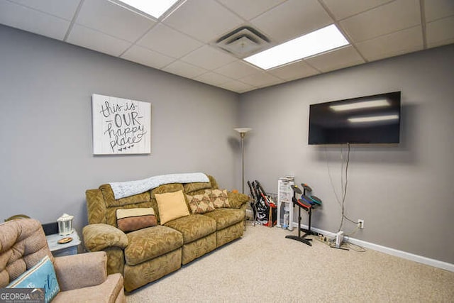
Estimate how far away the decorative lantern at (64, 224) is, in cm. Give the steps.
Edges: (64, 213), (64, 236)
Actual span ≈ 24.2 cm
Span in pixels = 236 - 213 = 23 px
Focal length ≈ 210 px
Depth = focal length · actual span / span in pixels = 210 · 24.2 / 23 = 221.0 cm
